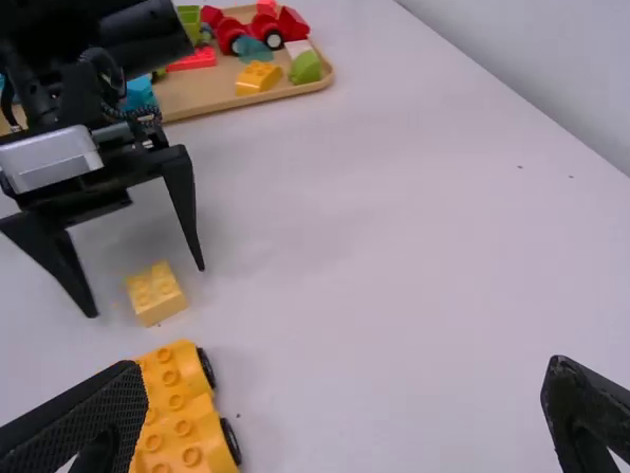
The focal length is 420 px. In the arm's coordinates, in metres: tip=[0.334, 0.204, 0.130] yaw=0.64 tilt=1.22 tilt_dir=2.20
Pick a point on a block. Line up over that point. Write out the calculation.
Block: at (155, 294)
Where the gripper would land: below the picture
Gap right in the picture ≈ -0.127 m
Gap up in the picture ≈ 0.126 m
Picture right, in the arm's axes = (cos(yaw), sin(yaw)) = (cos(0.64), sin(0.64)) = (0.802, 0.597)
Picture up, in the arm's axes = (-sin(yaw), cos(yaw)) = (-0.597, 0.802)
Move = gap right × picture right + gap up × picture up = -0.127 × (0.802, 0.597) + 0.126 × (-0.597, 0.802) = (-0.177, 0.025) m
Goal = tip + move = (0.334, 0.204) + (-0.177, 0.025) = (0.157, 0.229) m
Length of the move = √((-0.177)² + 0.025²) = 0.179 m
Lined up before the move (within 0.02 m)? 0.179 ≥ 0.02, so no
